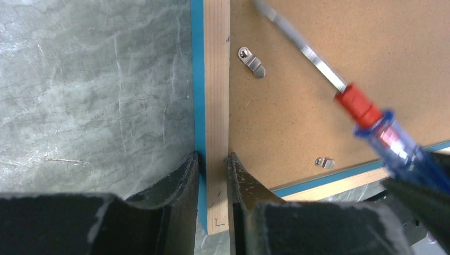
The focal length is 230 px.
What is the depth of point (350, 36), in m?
0.167
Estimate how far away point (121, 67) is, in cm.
11.9
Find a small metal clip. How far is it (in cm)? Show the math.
Location: (250, 60)
Endpoints: (240, 48), (264, 75)
Size in pixels = sqrt((264 - 240)^2 + (75 - 48)^2) = 36 px
True size ≈ 2.3 cm
Depth = focal length * true size / size in pixels = 230 * 2.3 / 36 = 14.7 cm
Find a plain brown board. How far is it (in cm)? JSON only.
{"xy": [380, 40], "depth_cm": 18.0}
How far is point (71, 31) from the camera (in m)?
0.106
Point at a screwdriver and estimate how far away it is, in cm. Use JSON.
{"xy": [409, 164], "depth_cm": 13.1}
